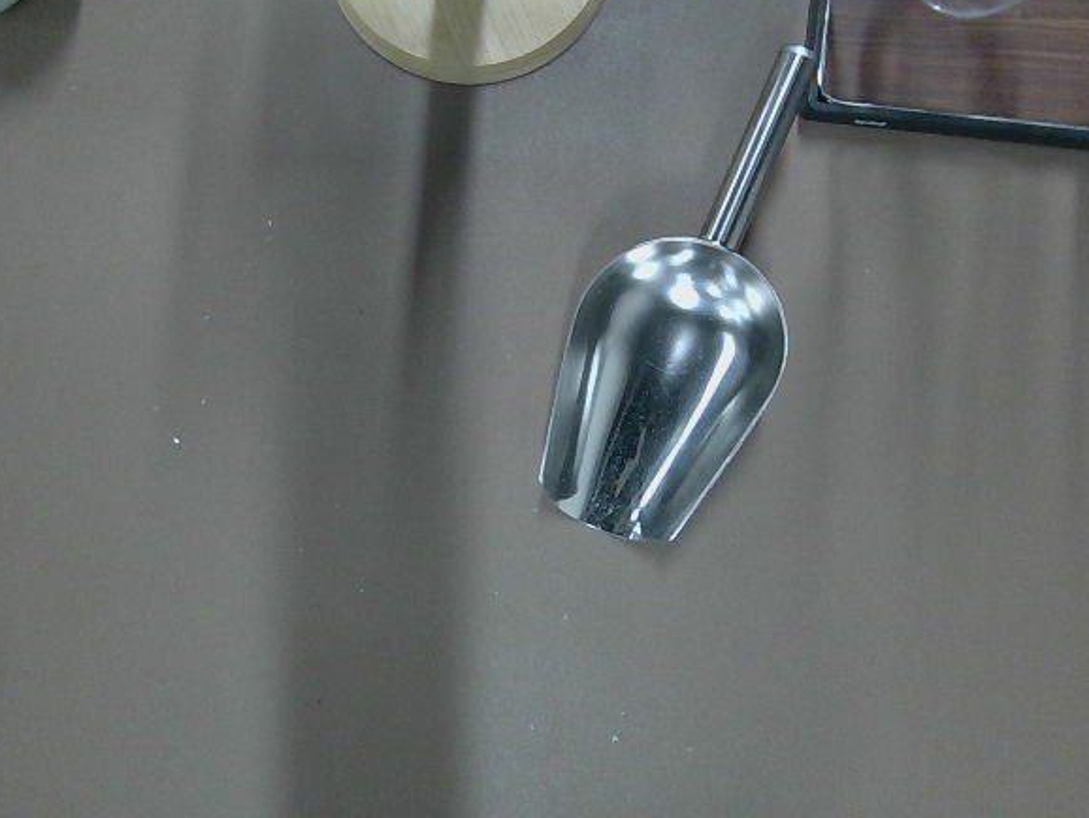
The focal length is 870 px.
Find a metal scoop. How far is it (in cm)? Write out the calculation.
Pixel: (666, 385)
Edges: (604, 529), (797, 46)
Apparent size = sqrt((797 - 604)**2 + (529 - 46)**2) = 520 px
True size ~ 24.9 cm
Depth = focal length * true size / apparent size = 870 * 24.9 / 520 = 41.7 cm
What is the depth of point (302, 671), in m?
0.431
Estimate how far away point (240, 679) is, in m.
0.432
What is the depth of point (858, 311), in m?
0.433
